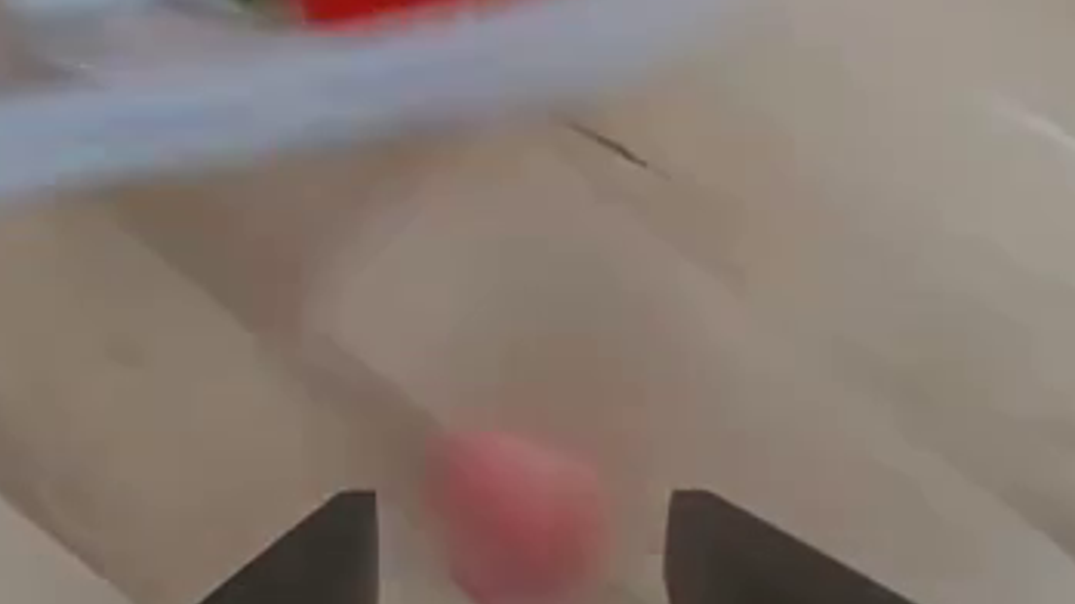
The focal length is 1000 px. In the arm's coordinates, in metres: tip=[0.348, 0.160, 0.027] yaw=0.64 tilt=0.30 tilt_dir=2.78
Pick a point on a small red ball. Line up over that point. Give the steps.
Small red ball: pixel (515, 494)
Where the gripper would land: (554, 447)
Gap right in the image ≈ -0.005 m
Gap up in the image ≈ -0.007 m
Image right, in the arm's axes = (cos(yaw), sin(yaw)) = (cos(0.64), sin(0.64)) = (0.802, 0.597)
Image up, in the arm's axes = (-sin(yaw), cos(yaw)) = (-0.597, 0.802)
Move = gap right × image right + gap up × image up = -0.005 × (0.802, 0.597) + (-0.007) × (-0.597, 0.802) = (0.000, -0.009) m
New position = tip + move = (0.348, 0.160) + (0.000, -0.009) = (0.348, 0.151) m
Length of the move = √(0.000² + (-0.009)²) = 0.009 m
Lined up before the move (within 0.02 m)? 0.009 < 0.02, so yes
